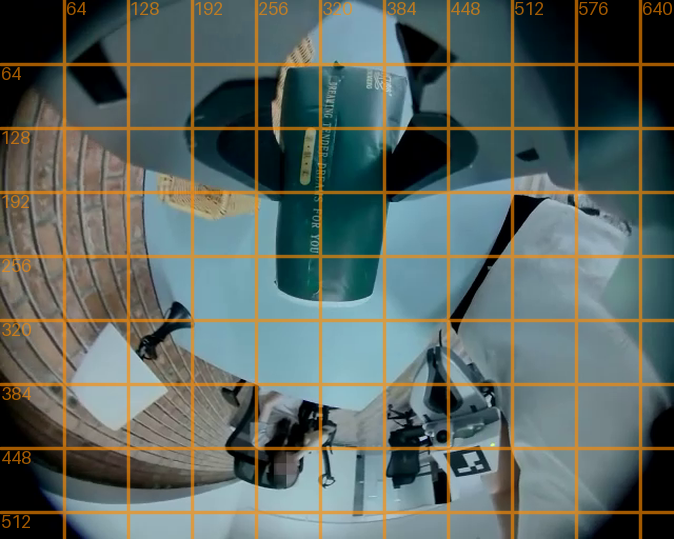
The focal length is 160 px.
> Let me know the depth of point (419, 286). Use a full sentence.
The distance from the camera to point (419, 286) is 27.7 cm.
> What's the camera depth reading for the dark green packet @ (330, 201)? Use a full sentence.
Relative to the camera, the dark green packet @ (330, 201) sits at a depth of 7.9 cm.
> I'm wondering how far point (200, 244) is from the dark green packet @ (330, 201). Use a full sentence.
Between the dark green packet @ (330, 201) and point (200, 244), the distance is 35.1 cm.
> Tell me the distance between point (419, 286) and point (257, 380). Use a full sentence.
Between point (419, 286) and point (257, 380), the distance is 58.4 cm.
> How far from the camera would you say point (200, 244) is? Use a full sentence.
Judging by eye, point (200, 244) is 27.9 cm from the camera.
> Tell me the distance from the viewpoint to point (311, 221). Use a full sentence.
The distance between the lens and point (311, 221) is 8.2 cm.
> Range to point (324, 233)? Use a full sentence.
Point (324, 233) lies at roughly 8.4 cm from the camera.
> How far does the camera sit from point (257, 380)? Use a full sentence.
Point (257, 380) appears at a camera distance of 46.3 cm.
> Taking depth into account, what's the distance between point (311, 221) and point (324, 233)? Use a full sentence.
The direct distance between point (311, 221) and point (324, 233) works out to 1.0 cm.
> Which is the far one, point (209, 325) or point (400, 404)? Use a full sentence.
Looking at point (209, 325) and point (400, 404), the one further back is point (400, 404).
